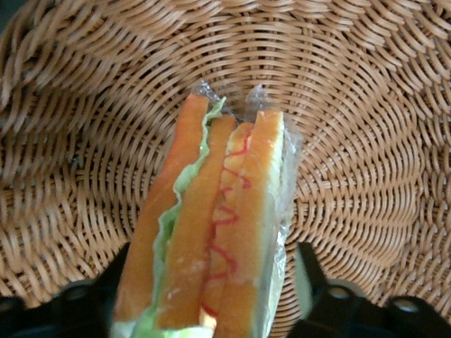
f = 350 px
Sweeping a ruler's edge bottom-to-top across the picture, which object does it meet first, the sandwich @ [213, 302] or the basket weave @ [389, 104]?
the sandwich
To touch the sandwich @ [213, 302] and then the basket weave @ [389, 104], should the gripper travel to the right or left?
right
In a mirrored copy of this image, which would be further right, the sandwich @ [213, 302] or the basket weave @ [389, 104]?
the sandwich
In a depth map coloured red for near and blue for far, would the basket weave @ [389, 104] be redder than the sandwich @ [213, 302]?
no
